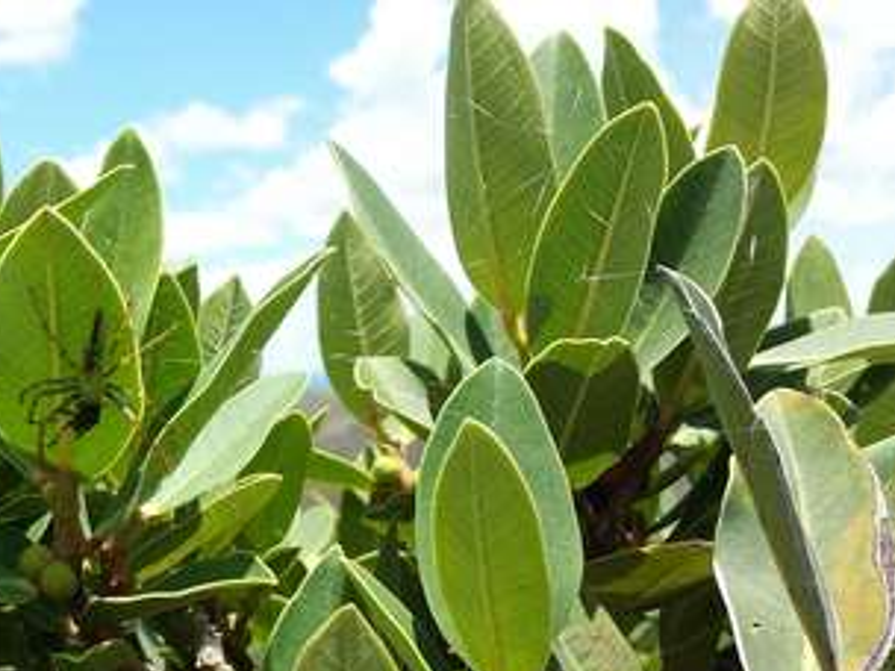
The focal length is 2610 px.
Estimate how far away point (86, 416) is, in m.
0.671
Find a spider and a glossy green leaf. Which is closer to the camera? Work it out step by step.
Spider: pixel (78, 389), depth ≈ 66.6 cm
Glossy green leaf: pixel (831, 551), depth ≈ 60.3 cm
Depths: 60.3 < 66.6
Answer: glossy green leaf
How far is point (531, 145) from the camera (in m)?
0.741
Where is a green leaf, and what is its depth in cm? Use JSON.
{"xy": [763, 484], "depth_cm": 56.4}
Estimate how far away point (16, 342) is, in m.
0.653
